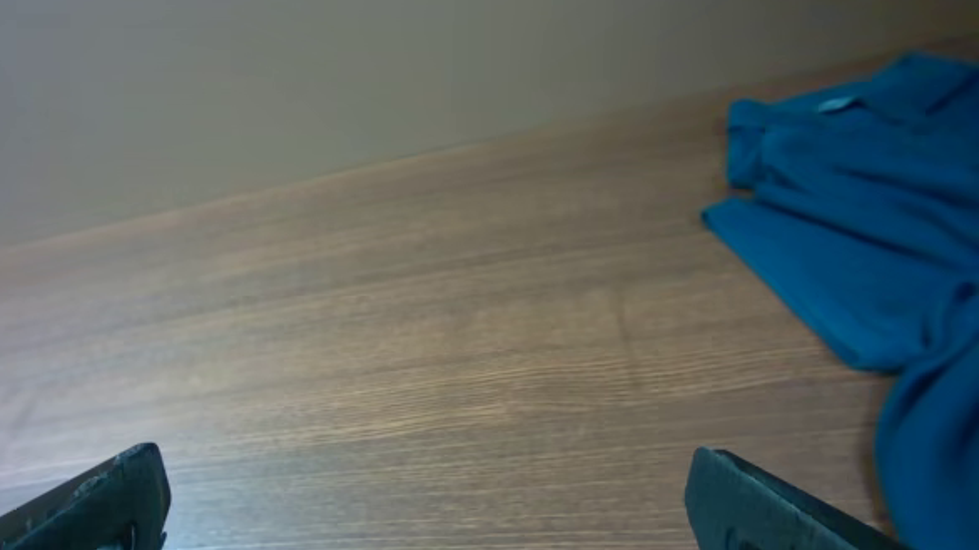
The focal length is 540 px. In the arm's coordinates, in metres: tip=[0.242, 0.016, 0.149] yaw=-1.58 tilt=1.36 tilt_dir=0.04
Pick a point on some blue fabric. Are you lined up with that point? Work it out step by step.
Blue fabric: pixel (851, 156)
Going straight down, the gripper lands: below the picture
Offset right in the picture: about 0.257 m
Offset up in the picture: about 0.286 m
Picture right, in the arm's axes = (cos(yaw), sin(yaw)) = (cos(-1.58), sin(-1.58)) = (-0.009, -1.000)
Picture up, in the arm's axes = (-sin(yaw), cos(yaw)) = (1.000, -0.009)
Move = offset right * picture right + offset up * picture up = 0.257 * (-0.009, -1.000) + 0.286 * (1.000, -0.009) = (0.284, -0.260) m
Goal = tip + move = (0.242, 0.016) + (0.284, -0.260) = (0.526, -0.244) m
Distance to move = sqrt(0.284^2 + (-0.260)^2) = 0.385 m
Lined up (within 0.02 m)? 0.385 >= 0.02, so no
